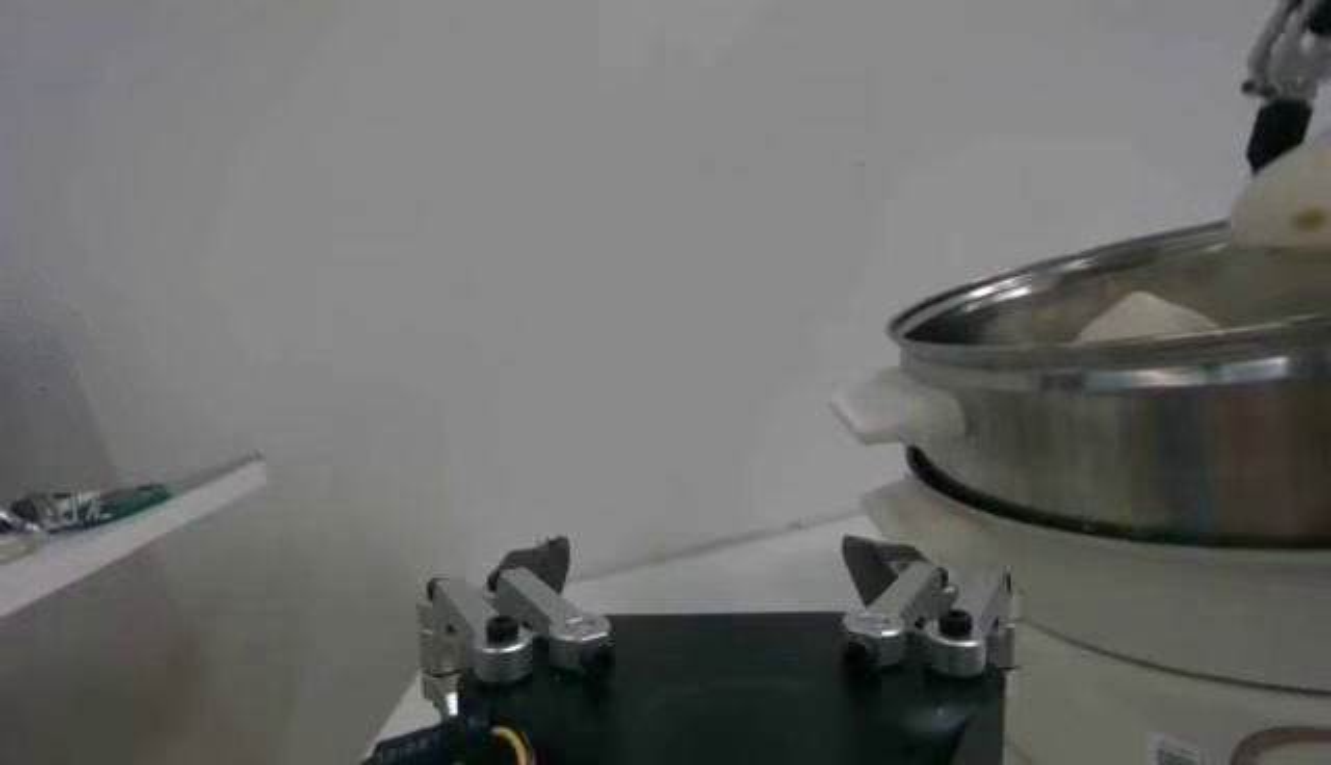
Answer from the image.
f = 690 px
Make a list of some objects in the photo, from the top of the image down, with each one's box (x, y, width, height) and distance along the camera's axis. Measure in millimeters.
metal steamer pot: [834, 225, 497, 322]; 214 mm
white shelf: [0, 457, 266, 162]; 405 mm
white electric cooker: [863, 476, 468, 289]; 259 mm

